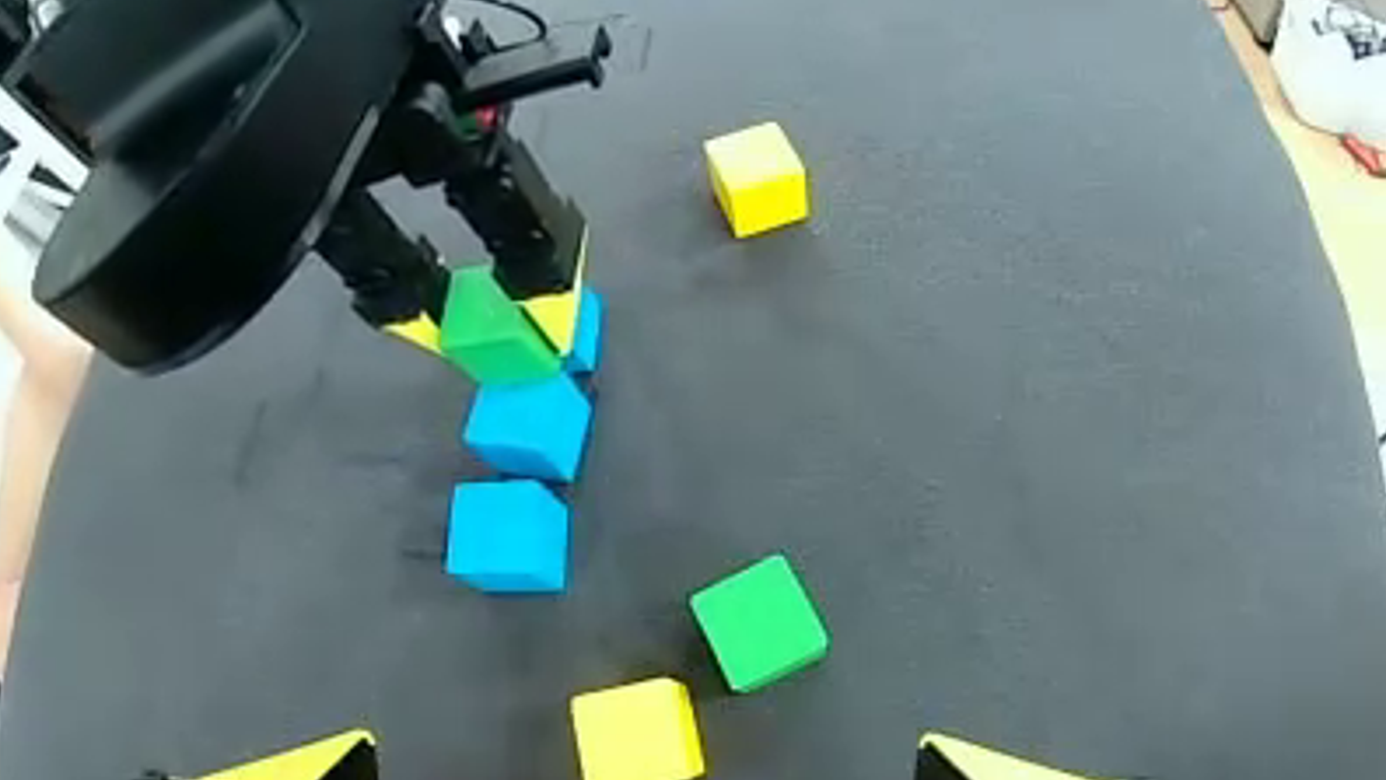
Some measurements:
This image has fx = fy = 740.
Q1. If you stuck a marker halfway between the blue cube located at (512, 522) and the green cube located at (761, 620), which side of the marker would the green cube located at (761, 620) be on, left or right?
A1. right

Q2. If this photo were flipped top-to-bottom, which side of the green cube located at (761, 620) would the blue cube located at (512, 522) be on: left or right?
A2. left

